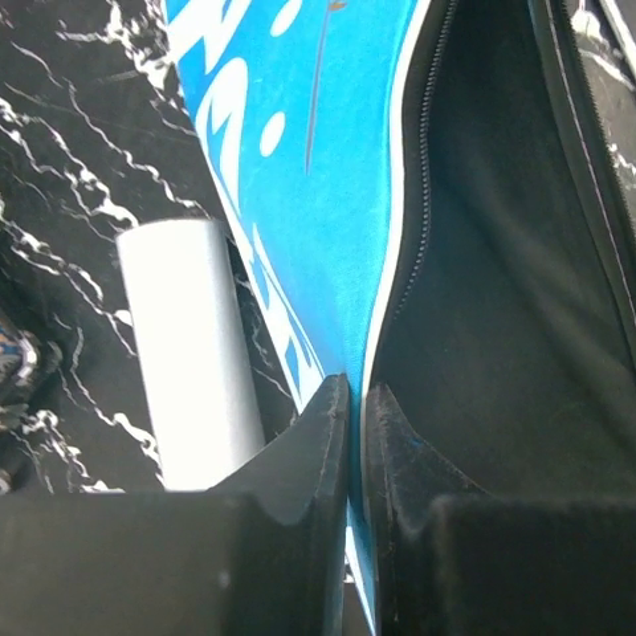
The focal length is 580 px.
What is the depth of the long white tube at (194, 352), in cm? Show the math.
Real size: about 6.3 cm
Edge pixels: (139, 363), (244, 343)
Apparent size = sqrt((244 - 139)^2 + (363 - 343)^2) = 107 px
Distance from the camera = focal length * real size / apparent size = 580 * 6.3 / 107 = 34.1 cm
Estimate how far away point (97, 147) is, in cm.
40.6
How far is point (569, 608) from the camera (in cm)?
3.0
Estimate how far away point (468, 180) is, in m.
0.343
